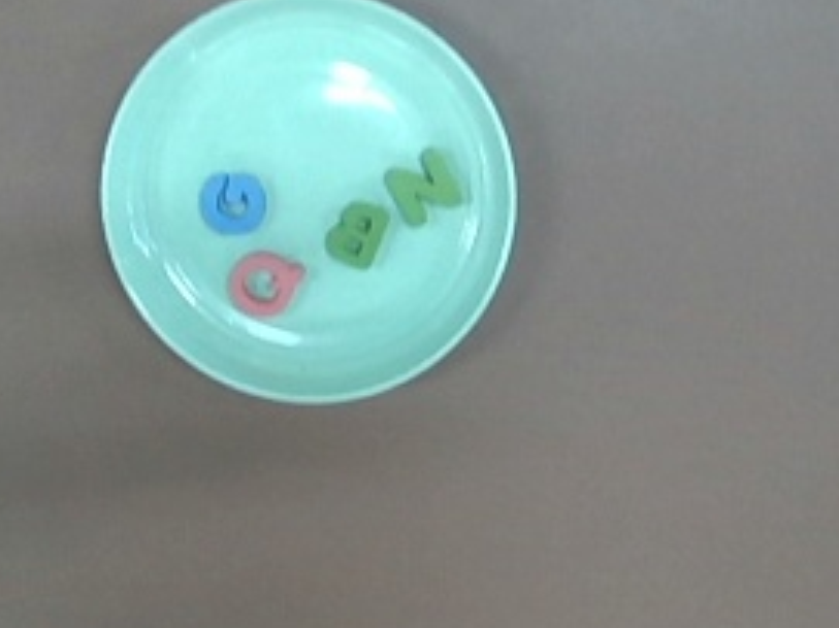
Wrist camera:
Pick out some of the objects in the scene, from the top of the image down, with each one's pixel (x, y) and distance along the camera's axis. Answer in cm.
1. green letter: [438, 184]; 59.4 cm
2. green letter: [360, 230]; 59.7 cm

